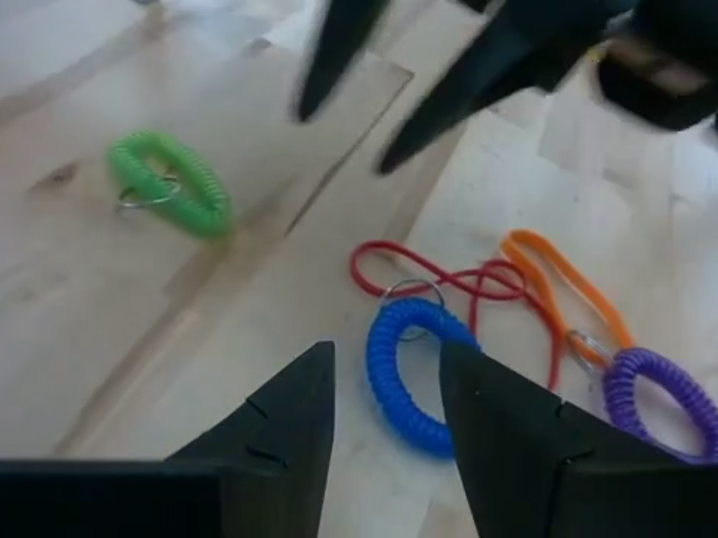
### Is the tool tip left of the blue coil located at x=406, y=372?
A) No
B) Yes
B) Yes

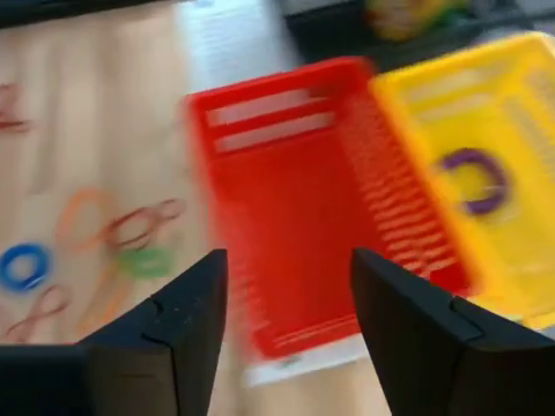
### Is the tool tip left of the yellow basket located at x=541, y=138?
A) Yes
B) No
A) Yes

